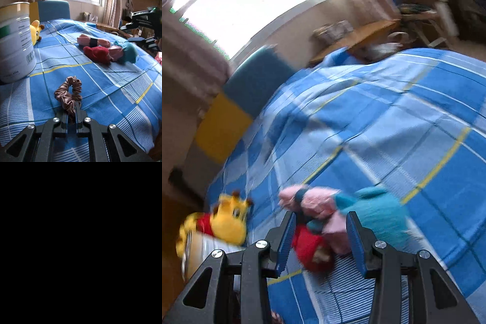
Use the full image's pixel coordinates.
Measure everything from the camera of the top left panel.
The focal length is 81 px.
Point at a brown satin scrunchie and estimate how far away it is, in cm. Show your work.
Location: (68, 92)
Opposite edges: (60, 85), (80, 103)
Span in the image = √((80 - 60)² + (103 - 85)²) = 27 px
True span ≈ 3.9 cm
Distance = focal length · true span / span in the image = 81 · 3.9 / 27 = 11.7 cm
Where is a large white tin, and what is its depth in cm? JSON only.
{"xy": [9, 43], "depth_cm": 9.9}
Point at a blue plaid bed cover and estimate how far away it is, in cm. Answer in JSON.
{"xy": [111, 82], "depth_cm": 16.0}
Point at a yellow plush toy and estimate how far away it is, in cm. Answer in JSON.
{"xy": [35, 31], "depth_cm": 21.9}
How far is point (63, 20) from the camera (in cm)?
52.2
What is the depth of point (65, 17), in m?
0.716
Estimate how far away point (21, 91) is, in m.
0.136
